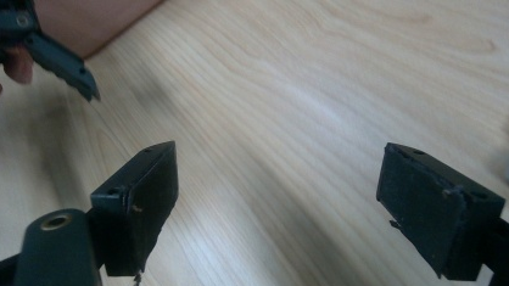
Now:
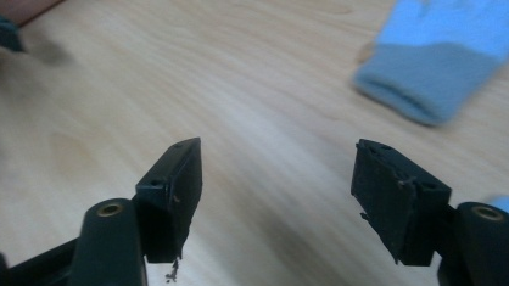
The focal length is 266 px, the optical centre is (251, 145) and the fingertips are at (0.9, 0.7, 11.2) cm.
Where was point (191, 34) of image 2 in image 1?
[273, 70]
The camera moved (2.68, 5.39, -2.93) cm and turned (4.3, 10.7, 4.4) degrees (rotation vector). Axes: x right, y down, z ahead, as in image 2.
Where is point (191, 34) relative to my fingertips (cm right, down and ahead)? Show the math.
In image 1: (273, 70)
Lens distortion: small
Without the rotation = (273, 70) rotated by (-4.3, -10.7, -4.4) degrees = (218, 91)
Disparity in y = 91 - 34 = 57 px
Pixels from centre = 91 - 145 = -54 px
Depth = (focal length * move down - pixels from centre * move ahead) / disparity = (266 * 5.39 - (-54) * (-2.93)) / 57 = (1433.74 - 158.22) / 57 = 1275.52 / 57 = 22.4 cm
Right of the camera = (x - centre x) * depth / focal length = (191 - 251) * 22.4 / 266 = -5.1 cm
Down from the camera = (y - centre y) * depth / focal length = (34 - 145) * 22.4 / 266 = -9.3 cm
Offset = (right, down, depth) - fingertips = (-5.1, -9.3, 22.4) - (0.9, 0.7, 11.2) = (-6.0, -10.0, 11.2) cm
Between the fingers? no
